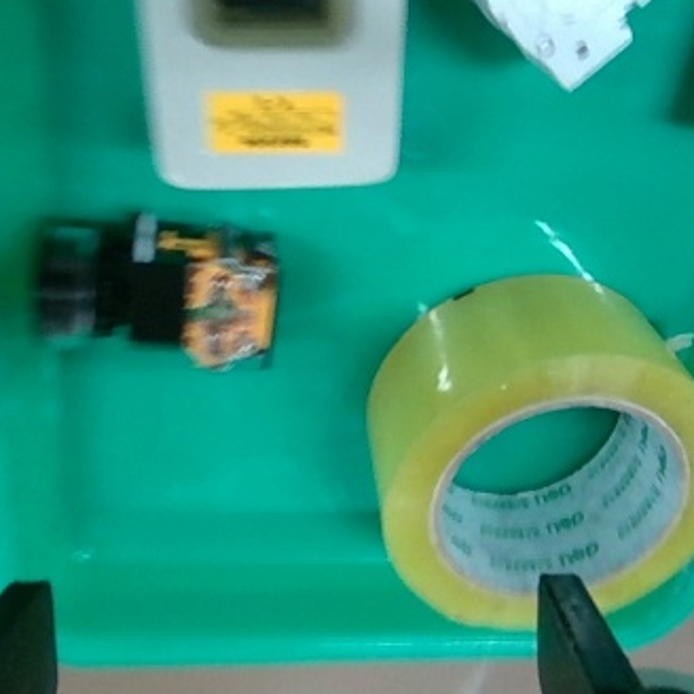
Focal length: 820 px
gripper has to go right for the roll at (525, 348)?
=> yes
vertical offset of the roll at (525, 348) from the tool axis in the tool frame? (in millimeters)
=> 37 millimeters up
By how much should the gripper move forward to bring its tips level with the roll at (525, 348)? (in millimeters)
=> approximately 77 millimeters
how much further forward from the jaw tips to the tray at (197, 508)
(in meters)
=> approximately 0.13 meters
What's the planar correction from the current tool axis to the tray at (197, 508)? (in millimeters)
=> 46 millimeters to the left, then 32 millimeters down
